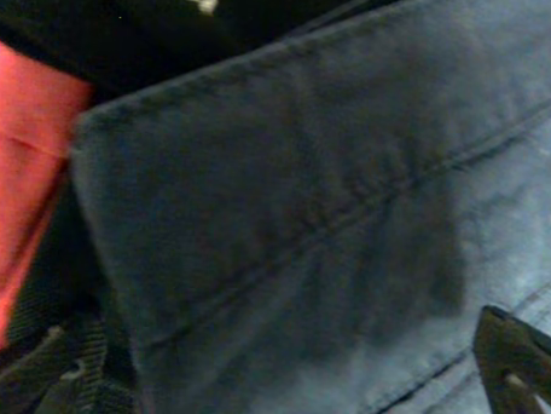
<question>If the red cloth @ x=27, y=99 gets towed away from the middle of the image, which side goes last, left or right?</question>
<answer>Right.</answer>
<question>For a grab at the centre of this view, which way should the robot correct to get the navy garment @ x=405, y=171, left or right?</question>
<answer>Right.</answer>
